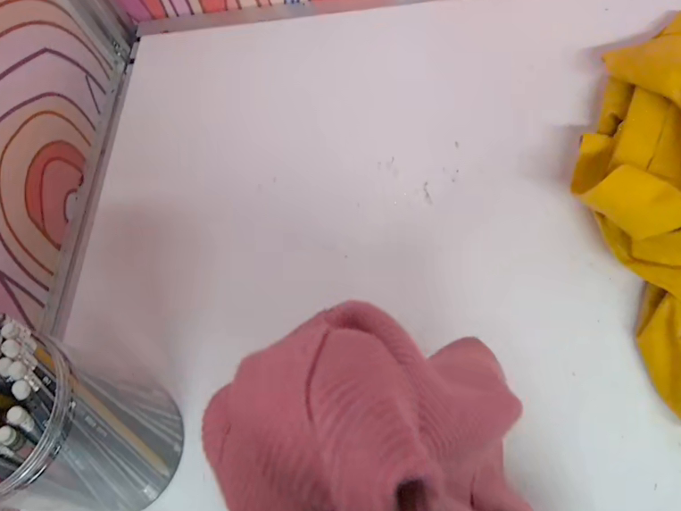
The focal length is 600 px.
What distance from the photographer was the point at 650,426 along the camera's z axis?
0.40 metres

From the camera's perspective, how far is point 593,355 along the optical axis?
0.42 m

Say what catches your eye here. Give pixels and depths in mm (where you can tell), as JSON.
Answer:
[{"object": "pencil cup", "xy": [30, 423], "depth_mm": 317}, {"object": "pink ribbed cloth", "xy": [347, 423]}]

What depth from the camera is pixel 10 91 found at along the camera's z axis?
54.9cm

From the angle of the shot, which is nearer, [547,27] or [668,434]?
[668,434]

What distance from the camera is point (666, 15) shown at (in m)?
0.51

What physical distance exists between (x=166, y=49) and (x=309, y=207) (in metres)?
0.26

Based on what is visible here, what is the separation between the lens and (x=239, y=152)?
0.56 meters

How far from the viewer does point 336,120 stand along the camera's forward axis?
54.8cm

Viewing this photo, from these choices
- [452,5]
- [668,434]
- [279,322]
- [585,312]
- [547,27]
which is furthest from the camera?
[452,5]

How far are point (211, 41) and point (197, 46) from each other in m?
0.02

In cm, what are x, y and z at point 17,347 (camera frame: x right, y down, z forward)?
(-16.0, 4.0, 31.4)

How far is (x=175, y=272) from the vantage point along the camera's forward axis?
20.63 inches

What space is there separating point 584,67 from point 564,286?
0.642ft

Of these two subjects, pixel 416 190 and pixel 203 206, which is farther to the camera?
pixel 203 206

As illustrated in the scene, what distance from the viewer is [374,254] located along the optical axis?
48.9 centimetres

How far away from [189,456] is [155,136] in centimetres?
28.4

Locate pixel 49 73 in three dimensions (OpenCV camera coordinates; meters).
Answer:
(-0.290, -0.173, 0.600)
